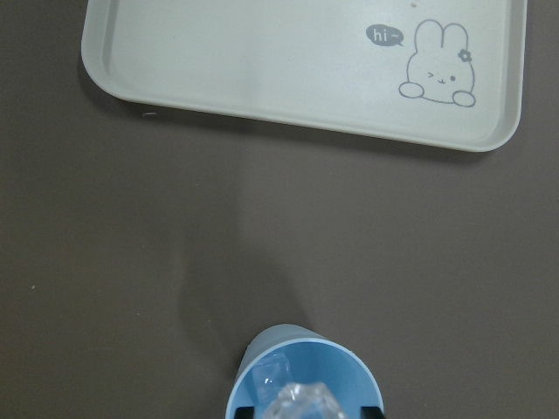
How far apart, point to point, are the surface at (167, 331) and the surface at (250, 65) in centimetres? Just the number.
18.8
How far apart, point to point, are the surface at (3, 178) and the surface at (215, 74) in centimetres? Just the number.
15.3
How far apart, point to point, are the surface at (148, 93) and the surface at (487, 14) in centimetres? Just the number.
26.0
Report the depth value at the surface at (487, 14). (Unit: centimetres) Just the number.
30.9
Where along the depth axis is the surface at (78, 326), counting from the camera in centimetres? Just the number.
25.9
From where this photo was taken, how far away is the surface at (250, 65) in centimetres? Just the number.
28.3
Estimate how far from the lens the surface at (167, 331) is. (Unit: centimetres) Just the number.
26.6
